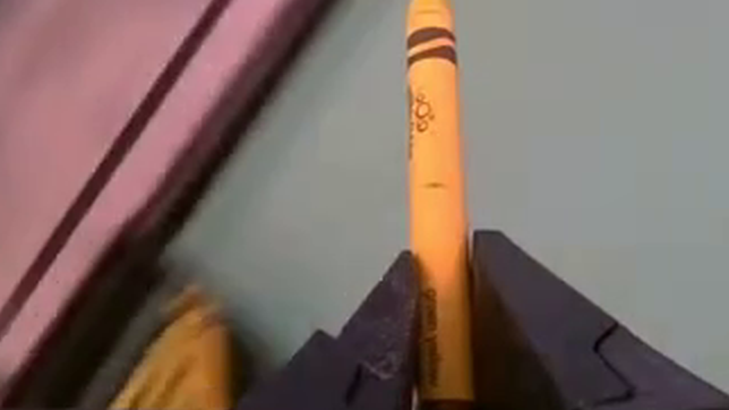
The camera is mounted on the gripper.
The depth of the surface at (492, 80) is 31.1 cm.
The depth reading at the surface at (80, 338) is 32.4 cm.
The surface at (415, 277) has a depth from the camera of 9.3 cm.
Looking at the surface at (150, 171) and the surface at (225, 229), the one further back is the surface at (150, 171).
